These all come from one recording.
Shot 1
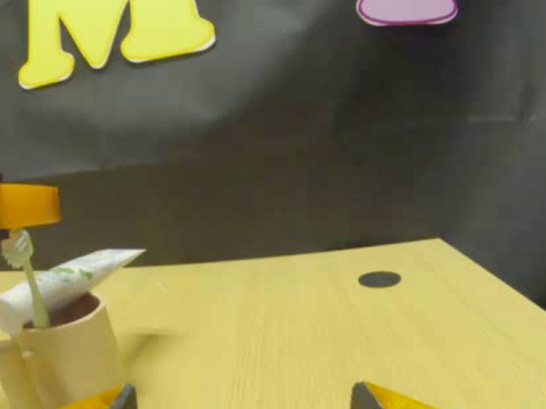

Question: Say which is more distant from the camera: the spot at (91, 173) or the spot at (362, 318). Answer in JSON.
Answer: {"result": "spot at (91, 173)"}

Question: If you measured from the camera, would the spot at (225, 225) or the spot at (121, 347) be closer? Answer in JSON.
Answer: {"result": "spot at (121, 347)"}

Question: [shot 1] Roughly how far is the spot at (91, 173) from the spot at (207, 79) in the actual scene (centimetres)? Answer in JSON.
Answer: {"result_cm": 25.0}

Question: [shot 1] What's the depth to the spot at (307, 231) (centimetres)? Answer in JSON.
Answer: {"result_cm": 64.7}

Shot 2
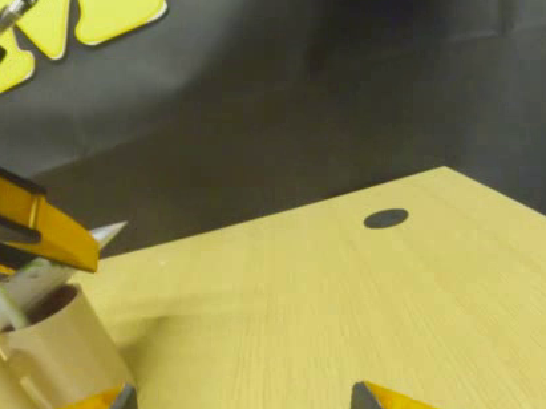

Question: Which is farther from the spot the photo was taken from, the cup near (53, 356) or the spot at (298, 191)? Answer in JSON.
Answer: {"result": "spot at (298, 191)"}

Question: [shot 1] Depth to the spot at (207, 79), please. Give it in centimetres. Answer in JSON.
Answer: {"result_cm": 59.3}

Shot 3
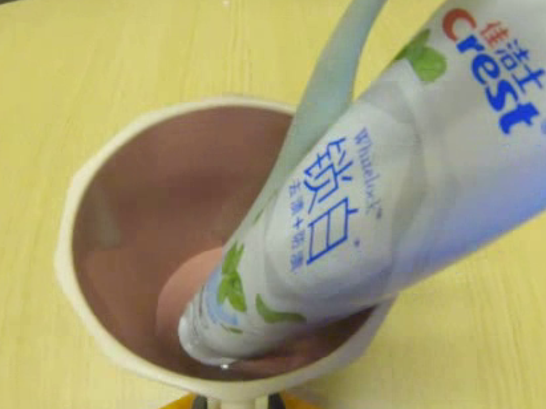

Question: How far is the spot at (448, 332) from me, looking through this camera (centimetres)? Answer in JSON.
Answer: {"result_cm": 17.5}

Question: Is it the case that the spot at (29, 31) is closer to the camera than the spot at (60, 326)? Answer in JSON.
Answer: {"result": false}

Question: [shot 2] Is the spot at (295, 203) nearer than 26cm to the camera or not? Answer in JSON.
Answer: {"result": false}

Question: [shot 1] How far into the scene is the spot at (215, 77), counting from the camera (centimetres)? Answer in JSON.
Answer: {"result_cm": 59.1}

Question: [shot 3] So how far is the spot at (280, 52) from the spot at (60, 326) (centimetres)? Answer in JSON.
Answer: {"result_cm": 23.6}

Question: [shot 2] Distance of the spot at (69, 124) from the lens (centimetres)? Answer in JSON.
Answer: {"result_cm": 58.9}

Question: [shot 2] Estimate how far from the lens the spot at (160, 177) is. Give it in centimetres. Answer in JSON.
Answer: {"result_cm": 61.8}

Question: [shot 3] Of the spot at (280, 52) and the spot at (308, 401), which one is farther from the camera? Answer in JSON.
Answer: {"result": "spot at (280, 52)"}

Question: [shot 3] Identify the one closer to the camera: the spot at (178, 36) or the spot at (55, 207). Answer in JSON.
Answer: {"result": "spot at (55, 207)"}

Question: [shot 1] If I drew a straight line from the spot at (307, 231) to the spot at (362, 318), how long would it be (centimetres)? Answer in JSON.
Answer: {"result_cm": 25.1}

